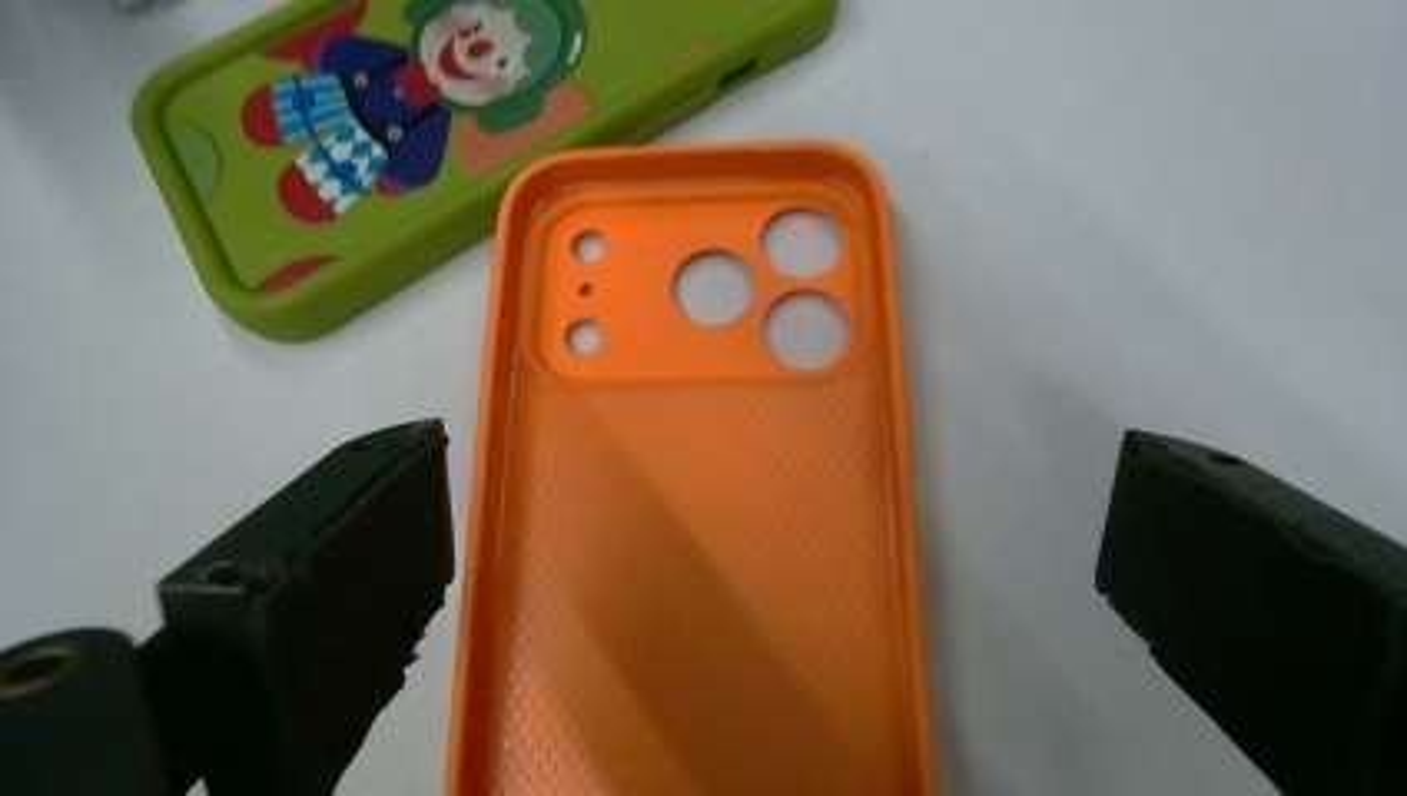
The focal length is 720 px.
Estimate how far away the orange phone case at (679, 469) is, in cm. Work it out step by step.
True span ~ 7.8 cm
Endpoints: (476, 469), (914, 469)
Apparent span = 914 - 476 = 438 px
Distance from the camera = focal length * true span / apparent span = 720 * 7.8 / 438 = 12.8 cm
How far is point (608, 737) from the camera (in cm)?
12.0
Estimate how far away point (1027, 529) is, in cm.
12.8
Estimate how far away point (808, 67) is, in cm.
16.5
